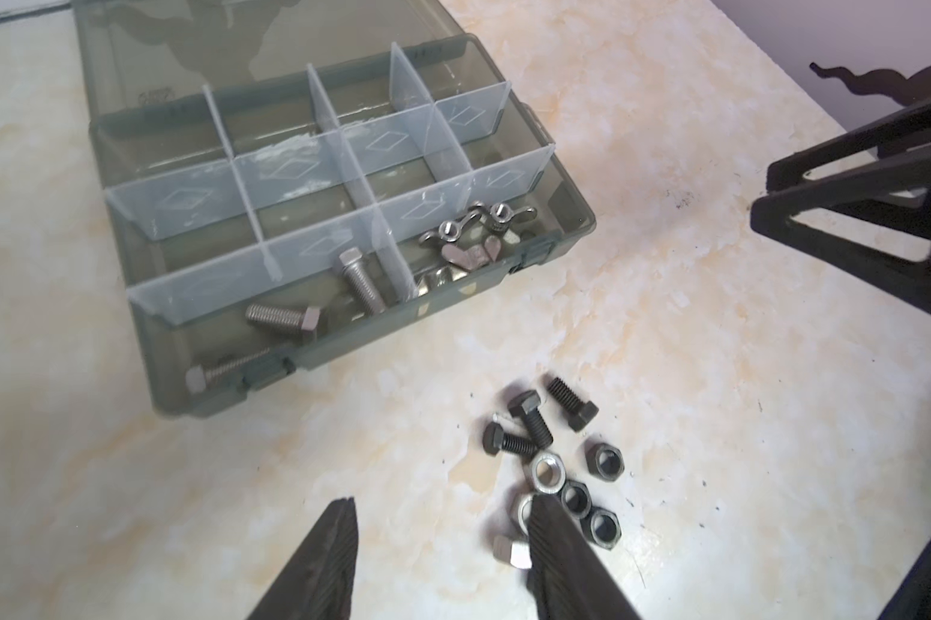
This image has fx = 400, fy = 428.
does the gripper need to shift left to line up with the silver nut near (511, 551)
no
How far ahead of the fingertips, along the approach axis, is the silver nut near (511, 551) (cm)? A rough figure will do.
8 cm
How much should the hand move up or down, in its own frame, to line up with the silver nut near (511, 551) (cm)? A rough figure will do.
14 cm down
